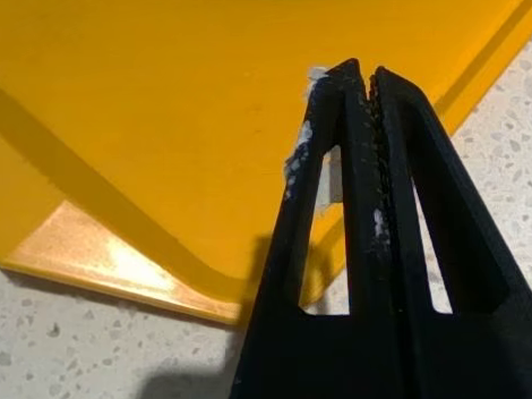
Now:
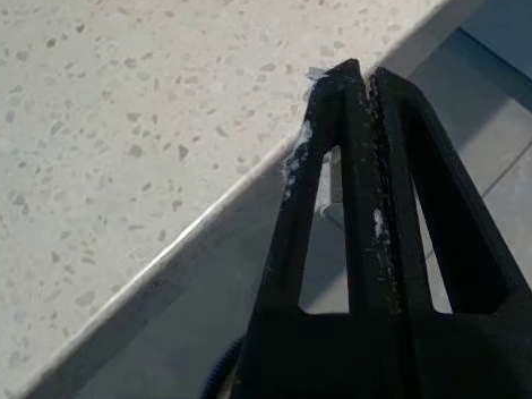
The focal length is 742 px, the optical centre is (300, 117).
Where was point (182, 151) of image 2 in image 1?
out of view
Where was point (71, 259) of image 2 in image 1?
out of view
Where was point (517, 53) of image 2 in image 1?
out of view
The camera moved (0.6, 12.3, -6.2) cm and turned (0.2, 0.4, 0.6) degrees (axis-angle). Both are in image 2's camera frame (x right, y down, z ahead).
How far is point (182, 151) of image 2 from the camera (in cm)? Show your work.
In image 1: out of view, so can't triangulate
Depth ≈ 24.5 cm
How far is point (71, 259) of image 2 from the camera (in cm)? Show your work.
In image 1: out of view, so can't triangulate
Depth ≈ 22.8 cm
